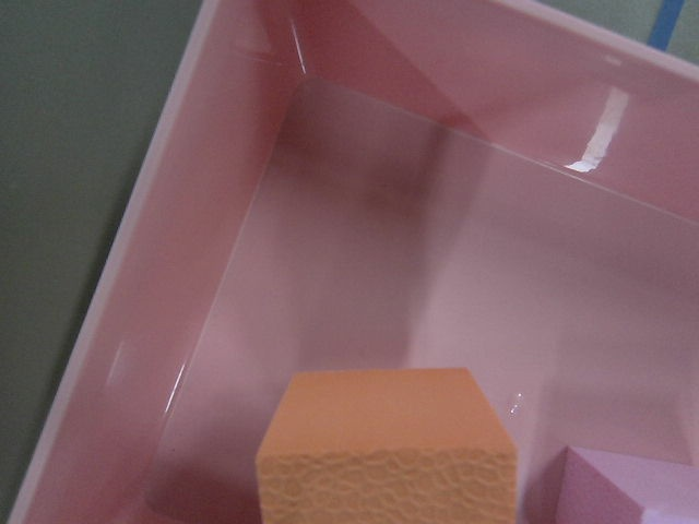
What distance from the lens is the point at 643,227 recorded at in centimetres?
24.2

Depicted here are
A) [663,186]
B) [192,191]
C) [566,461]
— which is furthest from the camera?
[566,461]

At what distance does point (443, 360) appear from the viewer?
242 millimetres

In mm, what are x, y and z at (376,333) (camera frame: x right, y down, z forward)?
(13, 33, 242)

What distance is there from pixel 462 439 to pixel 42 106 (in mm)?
242

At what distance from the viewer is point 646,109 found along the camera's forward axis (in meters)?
0.165

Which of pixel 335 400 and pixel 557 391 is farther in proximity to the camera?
pixel 557 391

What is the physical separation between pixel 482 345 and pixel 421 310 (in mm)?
34

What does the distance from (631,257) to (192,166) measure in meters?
0.203

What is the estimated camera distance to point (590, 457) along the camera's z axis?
0.230m

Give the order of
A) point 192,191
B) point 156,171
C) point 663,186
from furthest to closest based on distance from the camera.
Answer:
point 663,186, point 192,191, point 156,171

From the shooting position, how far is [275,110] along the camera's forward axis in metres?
0.226

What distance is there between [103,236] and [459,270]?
172 mm

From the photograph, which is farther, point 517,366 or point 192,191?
point 517,366

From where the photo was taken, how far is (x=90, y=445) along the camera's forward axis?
16.7 cm

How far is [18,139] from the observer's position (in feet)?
0.799

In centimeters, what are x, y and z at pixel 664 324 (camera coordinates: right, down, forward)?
(15.1, 2.9, 24.2)

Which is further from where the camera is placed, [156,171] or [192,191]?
[192,191]

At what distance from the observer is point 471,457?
0.430 ft

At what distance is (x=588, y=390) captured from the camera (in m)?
0.242

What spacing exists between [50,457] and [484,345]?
0.180m

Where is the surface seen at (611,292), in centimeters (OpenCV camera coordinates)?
(12.5, 1.3, 24.2)

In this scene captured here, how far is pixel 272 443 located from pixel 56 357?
158 millimetres
